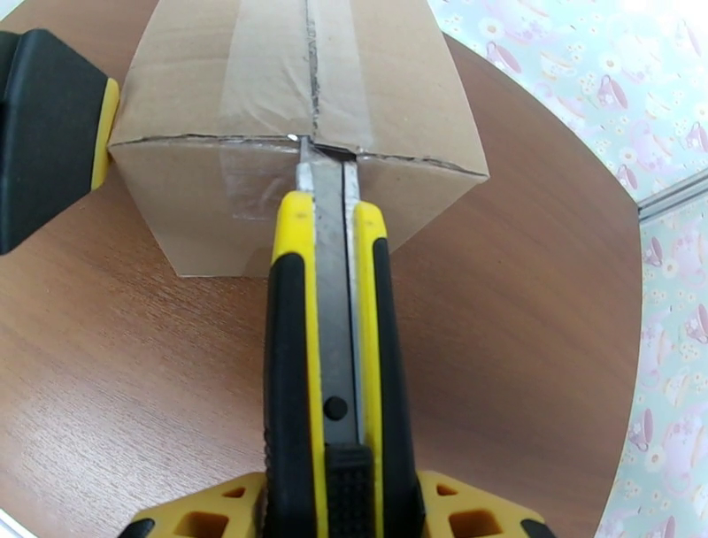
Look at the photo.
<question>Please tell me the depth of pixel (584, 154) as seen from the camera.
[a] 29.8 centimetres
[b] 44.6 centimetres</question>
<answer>b</answer>
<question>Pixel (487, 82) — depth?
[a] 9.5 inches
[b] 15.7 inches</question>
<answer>b</answer>
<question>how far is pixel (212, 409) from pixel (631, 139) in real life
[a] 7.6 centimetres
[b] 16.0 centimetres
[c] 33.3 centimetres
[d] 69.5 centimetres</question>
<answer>d</answer>
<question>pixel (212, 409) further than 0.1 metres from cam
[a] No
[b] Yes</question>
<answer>b</answer>
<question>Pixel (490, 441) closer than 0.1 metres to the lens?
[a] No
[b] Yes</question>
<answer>a</answer>
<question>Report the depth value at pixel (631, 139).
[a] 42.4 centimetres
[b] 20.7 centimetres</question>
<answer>a</answer>
